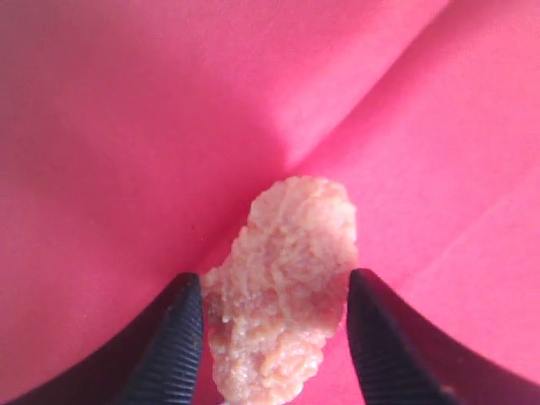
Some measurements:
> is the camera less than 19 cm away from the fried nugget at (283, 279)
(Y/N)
Y
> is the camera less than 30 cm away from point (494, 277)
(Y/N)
Y
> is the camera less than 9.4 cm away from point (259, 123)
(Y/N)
N
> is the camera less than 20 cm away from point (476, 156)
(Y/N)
Y
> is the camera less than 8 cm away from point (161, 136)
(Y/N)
N
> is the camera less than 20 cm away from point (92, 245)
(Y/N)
Y
